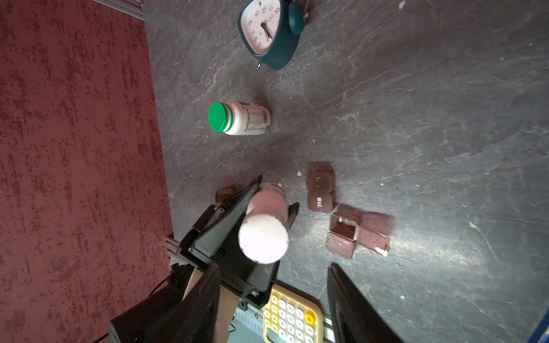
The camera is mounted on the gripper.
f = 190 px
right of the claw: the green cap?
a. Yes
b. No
b
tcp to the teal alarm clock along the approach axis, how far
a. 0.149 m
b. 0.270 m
b
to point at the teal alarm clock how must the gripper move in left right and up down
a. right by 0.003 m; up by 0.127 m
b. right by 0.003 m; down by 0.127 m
a
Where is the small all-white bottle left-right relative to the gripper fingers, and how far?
Left by 0.003 m.
